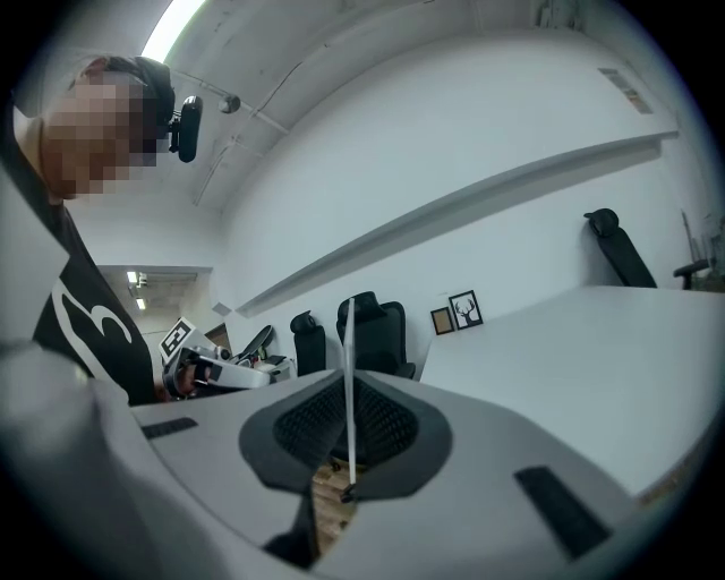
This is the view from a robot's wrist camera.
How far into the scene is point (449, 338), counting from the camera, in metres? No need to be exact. Around 0.82m.
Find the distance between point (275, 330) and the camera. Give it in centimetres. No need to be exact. Around 168cm.
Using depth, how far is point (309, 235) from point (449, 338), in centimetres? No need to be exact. Around 113cm.
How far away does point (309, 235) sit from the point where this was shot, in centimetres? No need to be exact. Around 121cm.
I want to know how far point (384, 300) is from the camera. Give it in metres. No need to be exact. Around 1.12m.
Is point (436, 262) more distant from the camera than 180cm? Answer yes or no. No.
